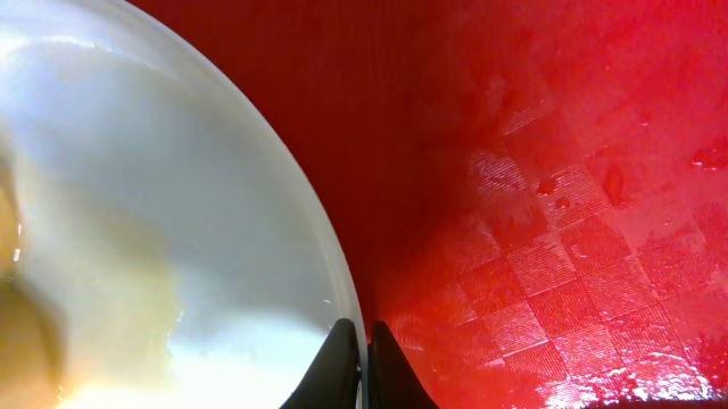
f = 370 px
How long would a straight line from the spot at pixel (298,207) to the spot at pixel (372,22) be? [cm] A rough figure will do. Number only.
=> 5
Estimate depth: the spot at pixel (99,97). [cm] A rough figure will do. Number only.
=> 10
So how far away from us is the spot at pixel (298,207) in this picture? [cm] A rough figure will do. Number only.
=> 10
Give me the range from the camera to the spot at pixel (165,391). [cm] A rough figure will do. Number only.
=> 12
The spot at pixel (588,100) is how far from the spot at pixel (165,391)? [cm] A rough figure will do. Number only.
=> 14
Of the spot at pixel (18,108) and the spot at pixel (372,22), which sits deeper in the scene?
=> spot at pixel (18,108)
